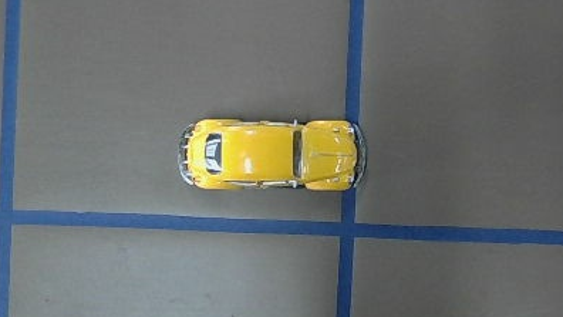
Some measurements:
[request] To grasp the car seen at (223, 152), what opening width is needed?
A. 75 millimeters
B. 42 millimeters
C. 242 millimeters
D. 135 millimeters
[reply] B
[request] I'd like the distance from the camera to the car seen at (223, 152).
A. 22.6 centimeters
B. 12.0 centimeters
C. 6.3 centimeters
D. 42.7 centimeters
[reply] D
